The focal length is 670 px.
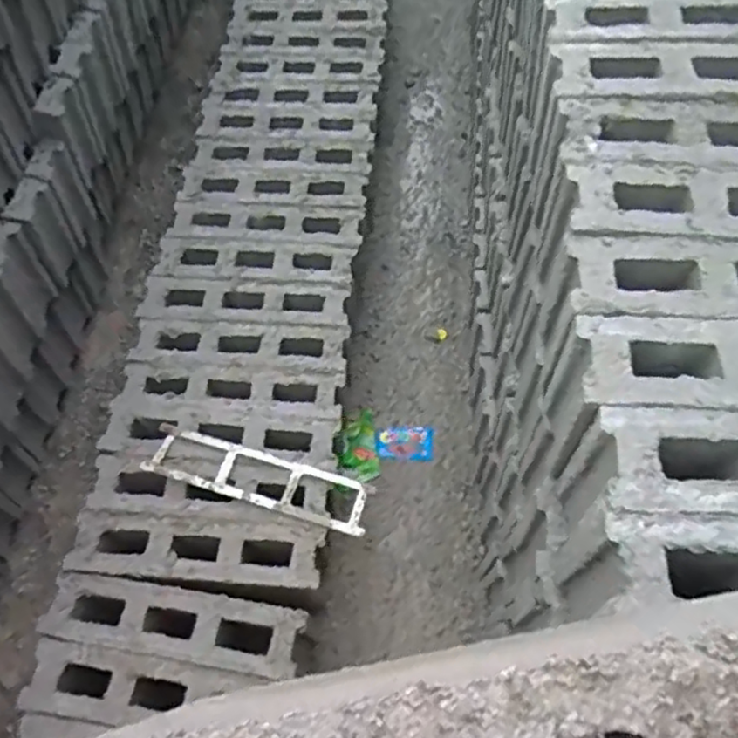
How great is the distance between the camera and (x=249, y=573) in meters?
1.06

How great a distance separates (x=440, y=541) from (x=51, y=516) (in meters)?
0.80

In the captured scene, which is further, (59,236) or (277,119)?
(277,119)

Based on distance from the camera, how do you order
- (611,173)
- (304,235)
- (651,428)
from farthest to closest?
1. (304,235)
2. (611,173)
3. (651,428)

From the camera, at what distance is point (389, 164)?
6.191 ft

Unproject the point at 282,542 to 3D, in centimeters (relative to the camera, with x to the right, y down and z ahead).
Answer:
(-13.9, 27.7, 107.2)

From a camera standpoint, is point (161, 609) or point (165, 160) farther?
point (165, 160)

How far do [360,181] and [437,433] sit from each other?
1.914 ft

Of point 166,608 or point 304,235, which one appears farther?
point 304,235

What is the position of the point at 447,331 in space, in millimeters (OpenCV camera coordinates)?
(186, -91, 1599)

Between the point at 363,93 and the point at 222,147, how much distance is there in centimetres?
37.3

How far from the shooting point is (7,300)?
1.13 meters

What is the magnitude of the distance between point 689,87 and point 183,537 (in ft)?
3.11

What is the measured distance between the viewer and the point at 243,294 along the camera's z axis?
1339 mm

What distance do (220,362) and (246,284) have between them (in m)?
0.18

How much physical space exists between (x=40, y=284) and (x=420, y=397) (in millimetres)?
818

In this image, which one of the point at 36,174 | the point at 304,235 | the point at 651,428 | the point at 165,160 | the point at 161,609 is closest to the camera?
the point at 651,428

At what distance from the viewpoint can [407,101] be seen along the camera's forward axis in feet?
6.69

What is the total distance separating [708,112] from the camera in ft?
2.50

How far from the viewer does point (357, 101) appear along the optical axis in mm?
1627

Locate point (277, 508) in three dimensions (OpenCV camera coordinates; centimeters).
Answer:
(-15.0, 22.9, 110.4)

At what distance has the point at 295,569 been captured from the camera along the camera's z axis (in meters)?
1.05

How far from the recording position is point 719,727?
0.767 ft
